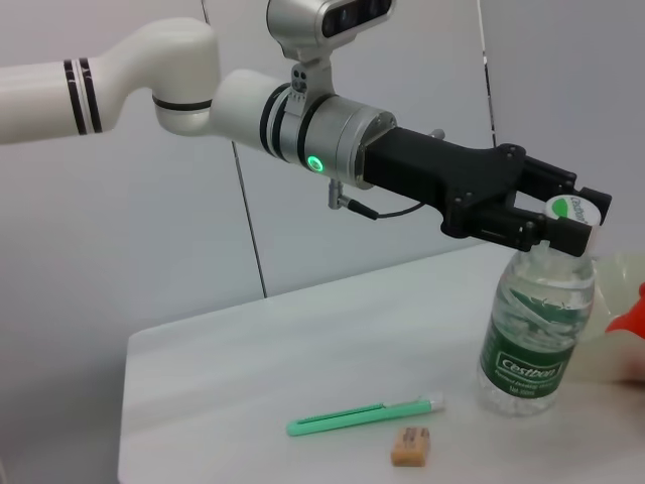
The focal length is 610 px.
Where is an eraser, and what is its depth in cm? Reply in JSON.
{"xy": [410, 448], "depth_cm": 41.9}
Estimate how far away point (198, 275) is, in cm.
86.7
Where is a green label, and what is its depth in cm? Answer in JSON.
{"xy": [525, 373], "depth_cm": 43.2}
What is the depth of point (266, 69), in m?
0.842
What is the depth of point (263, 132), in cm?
44.9
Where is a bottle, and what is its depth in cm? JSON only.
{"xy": [542, 301], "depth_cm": 40.3}
